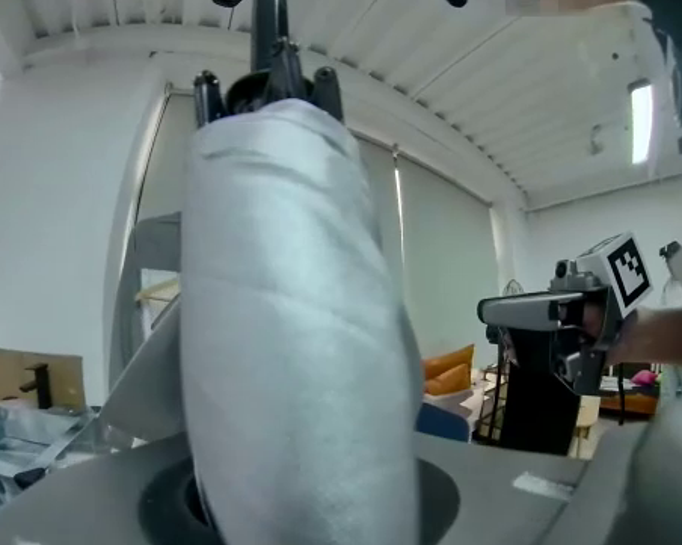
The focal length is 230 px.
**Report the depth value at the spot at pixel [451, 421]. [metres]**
0.735 m

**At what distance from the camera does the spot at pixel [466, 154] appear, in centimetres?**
231.1 cm

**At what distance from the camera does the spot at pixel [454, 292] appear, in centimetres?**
215.4 cm

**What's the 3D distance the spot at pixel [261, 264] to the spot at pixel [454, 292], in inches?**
94.1 in

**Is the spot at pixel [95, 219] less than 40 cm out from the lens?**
no

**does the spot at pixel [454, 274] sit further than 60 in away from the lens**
yes

